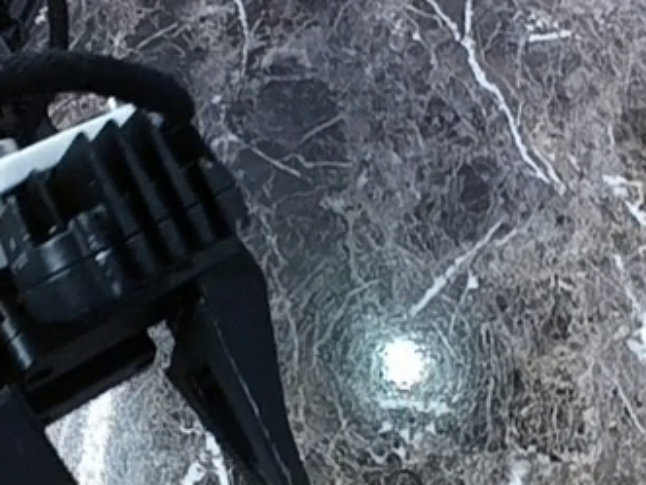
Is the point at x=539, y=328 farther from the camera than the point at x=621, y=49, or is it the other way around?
The point at x=621, y=49 is deeper.
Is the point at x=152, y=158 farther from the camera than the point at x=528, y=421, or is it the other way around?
The point at x=528, y=421 is deeper.
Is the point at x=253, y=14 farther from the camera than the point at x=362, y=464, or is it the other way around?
The point at x=253, y=14 is deeper.
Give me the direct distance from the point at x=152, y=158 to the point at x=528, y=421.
It's about 289 mm.
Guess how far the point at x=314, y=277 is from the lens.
It's roughly 389 mm from the lens.
